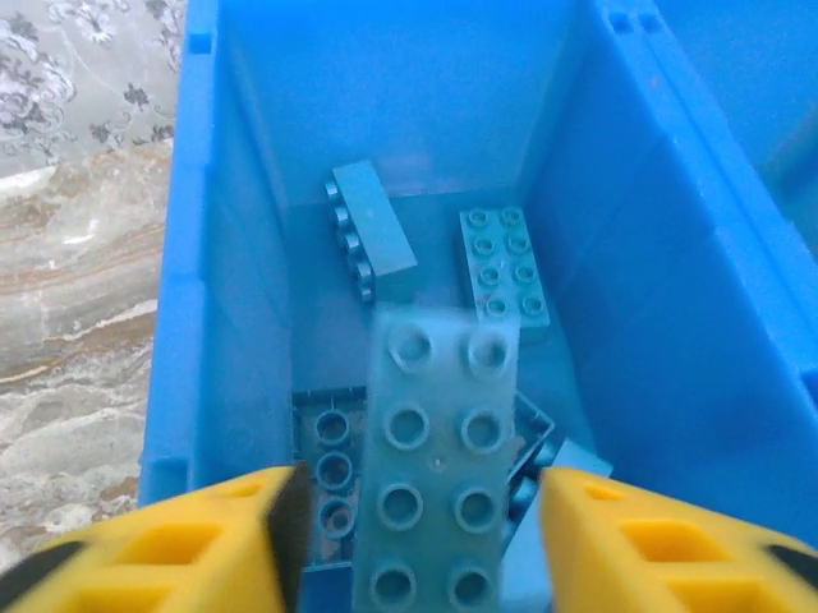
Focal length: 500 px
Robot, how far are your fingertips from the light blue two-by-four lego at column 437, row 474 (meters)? 0.006 meters.
